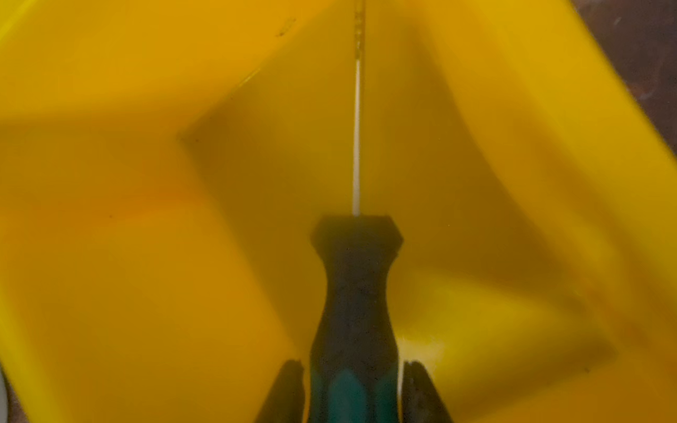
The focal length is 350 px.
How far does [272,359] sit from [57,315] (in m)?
0.07

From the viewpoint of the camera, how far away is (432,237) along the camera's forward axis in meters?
0.12

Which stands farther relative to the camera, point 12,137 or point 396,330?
point 396,330

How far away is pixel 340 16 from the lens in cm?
11.9

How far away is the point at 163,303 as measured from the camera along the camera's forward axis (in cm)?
10.7

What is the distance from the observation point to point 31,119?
93 mm

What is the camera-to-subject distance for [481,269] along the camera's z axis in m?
0.12

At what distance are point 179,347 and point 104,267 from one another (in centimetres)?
2.9

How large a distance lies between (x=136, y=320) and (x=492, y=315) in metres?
0.11

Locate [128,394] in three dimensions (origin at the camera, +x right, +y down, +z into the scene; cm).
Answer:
(-4.8, 3.9, 8.9)

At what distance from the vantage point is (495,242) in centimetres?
11.6

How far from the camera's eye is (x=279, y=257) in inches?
5.56

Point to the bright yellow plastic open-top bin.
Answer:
(75, 212)

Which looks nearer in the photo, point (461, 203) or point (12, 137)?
point (12, 137)

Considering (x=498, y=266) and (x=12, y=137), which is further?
(x=498, y=266)

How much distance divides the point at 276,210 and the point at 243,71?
1.97 inches

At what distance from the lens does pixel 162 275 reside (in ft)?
0.37

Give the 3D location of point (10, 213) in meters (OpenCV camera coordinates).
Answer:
(-0.076, 0.000, 0.085)

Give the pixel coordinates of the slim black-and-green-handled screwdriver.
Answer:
(354, 321)
